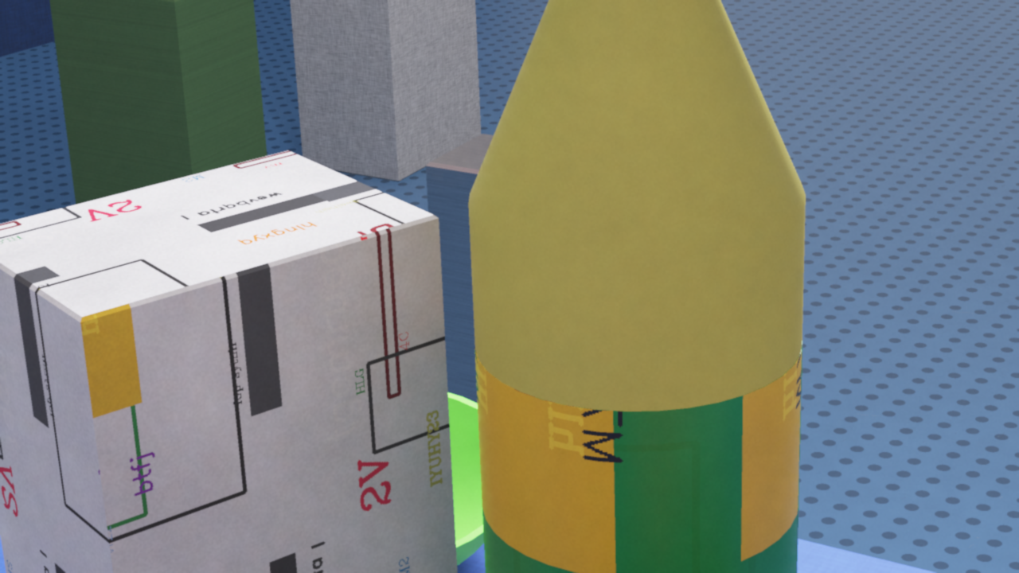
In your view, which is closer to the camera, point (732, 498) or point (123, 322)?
point (123, 322)

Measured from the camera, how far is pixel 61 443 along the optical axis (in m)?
0.426

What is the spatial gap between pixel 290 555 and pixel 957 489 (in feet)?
6.404

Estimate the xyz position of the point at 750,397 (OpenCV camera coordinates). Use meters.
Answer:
(0.053, 0.024, 0.426)

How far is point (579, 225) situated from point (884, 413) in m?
2.149

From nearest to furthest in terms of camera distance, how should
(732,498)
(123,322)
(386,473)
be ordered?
(123,322) < (732,498) < (386,473)

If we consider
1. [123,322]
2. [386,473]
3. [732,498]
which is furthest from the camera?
[386,473]

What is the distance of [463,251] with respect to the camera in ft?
7.643

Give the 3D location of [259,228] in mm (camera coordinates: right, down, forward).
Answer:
(-57, -13, 444)

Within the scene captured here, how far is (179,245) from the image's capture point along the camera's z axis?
435 millimetres

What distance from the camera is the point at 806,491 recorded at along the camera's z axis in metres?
2.315

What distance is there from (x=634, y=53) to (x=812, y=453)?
2044 millimetres

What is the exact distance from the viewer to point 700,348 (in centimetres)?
41.5

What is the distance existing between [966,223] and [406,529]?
275.9 cm

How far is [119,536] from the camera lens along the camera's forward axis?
419 millimetres

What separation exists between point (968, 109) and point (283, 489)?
11.082 feet

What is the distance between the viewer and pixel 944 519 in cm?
224.1

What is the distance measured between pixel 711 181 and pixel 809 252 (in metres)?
2.650

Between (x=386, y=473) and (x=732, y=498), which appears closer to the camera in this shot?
(x=732, y=498)

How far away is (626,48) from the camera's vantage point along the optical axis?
406 mm

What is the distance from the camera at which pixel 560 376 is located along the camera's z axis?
1.383 ft

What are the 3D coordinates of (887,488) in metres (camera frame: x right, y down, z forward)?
(0.450, 0.240, 2.315)
